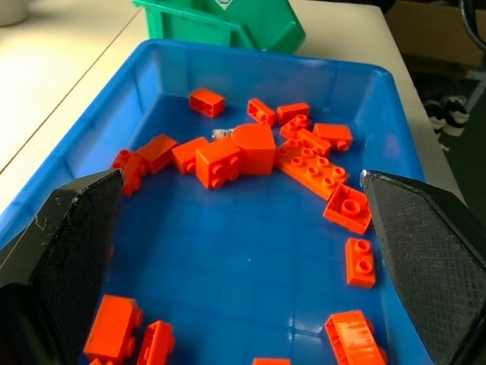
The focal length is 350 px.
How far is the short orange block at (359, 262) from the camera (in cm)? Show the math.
Actual size ≈ 3.0 cm
Opposite edges: (359, 239), (361, 287)
Size in pixels = √((361 − 359)² + (287 − 239)²) = 48 px
Distance = focal length × actual size / size in pixels = 350 × 3.0 / 48 = 21.9 cm
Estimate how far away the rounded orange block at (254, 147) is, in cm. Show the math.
Actual size ≈ 4.0 cm
Opposite edges: (254, 124), (254, 175)
Size in pixels = 175 − 124 = 51 px
Distance = focal length × actual size / size in pixels = 350 × 4.0 / 51 = 27.5 cm
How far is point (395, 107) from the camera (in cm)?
26.9
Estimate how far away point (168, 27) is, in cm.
38.0
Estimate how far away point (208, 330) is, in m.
0.196
